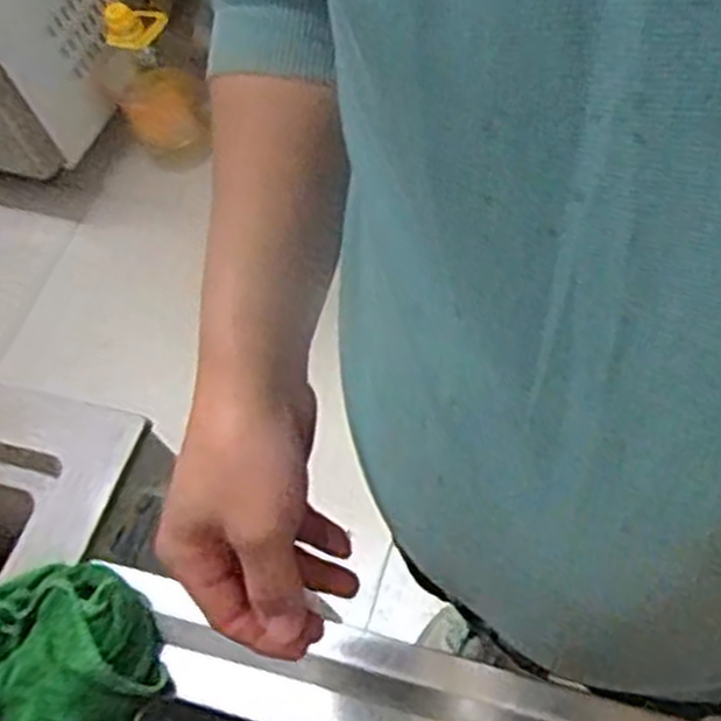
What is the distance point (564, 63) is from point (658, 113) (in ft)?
0.091

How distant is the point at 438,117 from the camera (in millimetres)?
245

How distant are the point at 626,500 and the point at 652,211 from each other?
10.7 cm

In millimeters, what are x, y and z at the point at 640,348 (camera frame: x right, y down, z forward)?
(78, -3, 239)

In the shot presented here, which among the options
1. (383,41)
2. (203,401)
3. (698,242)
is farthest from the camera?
(203,401)

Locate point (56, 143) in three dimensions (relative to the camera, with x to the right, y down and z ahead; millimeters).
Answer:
(-610, -448, 1888)

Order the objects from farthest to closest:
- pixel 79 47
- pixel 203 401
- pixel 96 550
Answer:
pixel 79 47, pixel 96 550, pixel 203 401

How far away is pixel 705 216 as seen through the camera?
19.9 centimetres

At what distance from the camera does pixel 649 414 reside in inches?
9.83

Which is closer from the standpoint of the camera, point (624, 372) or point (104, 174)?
point (624, 372)

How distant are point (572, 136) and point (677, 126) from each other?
0.032 metres

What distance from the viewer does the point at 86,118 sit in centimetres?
194.6

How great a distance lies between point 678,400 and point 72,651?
0.472 m

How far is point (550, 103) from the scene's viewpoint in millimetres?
217

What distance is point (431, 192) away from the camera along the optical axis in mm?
269

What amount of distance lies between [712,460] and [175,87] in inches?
73.05

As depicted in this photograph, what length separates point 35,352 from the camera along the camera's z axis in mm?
1895

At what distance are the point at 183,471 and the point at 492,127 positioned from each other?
248mm

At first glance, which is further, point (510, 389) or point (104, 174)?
point (104, 174)

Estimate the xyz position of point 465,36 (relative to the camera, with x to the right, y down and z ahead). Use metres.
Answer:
(0.027, -0.084, 0.224)

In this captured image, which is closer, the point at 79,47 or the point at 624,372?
the point at 624,372

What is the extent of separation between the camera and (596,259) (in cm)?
23.5

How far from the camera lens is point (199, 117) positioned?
197.6cm
